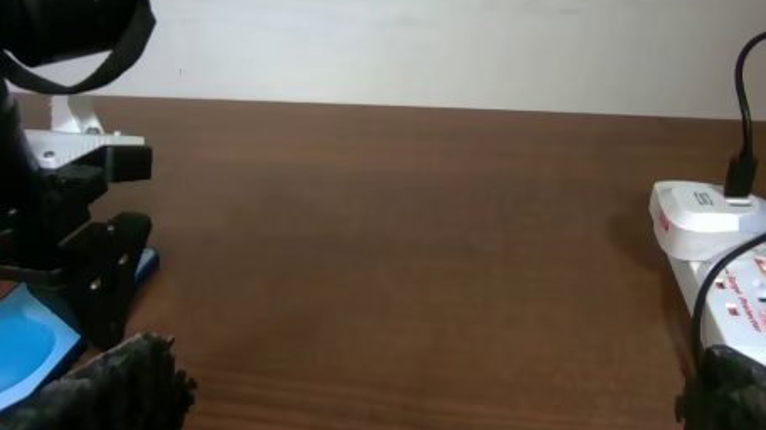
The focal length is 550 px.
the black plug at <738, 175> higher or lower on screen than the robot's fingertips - Higher
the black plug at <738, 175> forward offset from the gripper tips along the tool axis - 242 millimetres
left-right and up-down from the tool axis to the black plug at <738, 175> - Right by 189 millimetres, down by 76 millimetres
